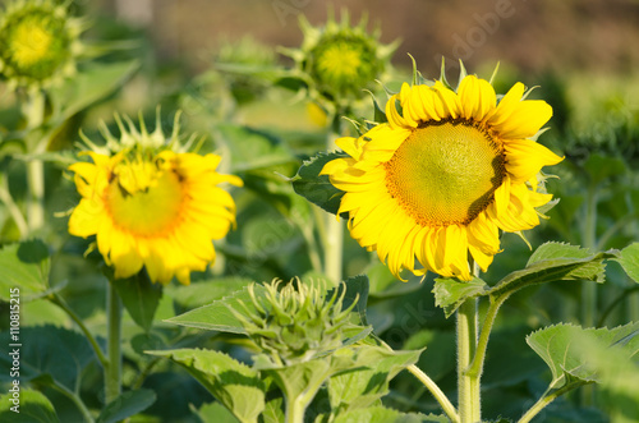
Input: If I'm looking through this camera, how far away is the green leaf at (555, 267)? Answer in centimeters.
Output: 87 cm.
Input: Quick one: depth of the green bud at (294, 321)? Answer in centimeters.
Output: 82 cm.
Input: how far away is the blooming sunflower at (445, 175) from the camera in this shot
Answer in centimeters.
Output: 91 cm.
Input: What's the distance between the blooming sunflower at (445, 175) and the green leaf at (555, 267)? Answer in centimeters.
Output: 11 cm.
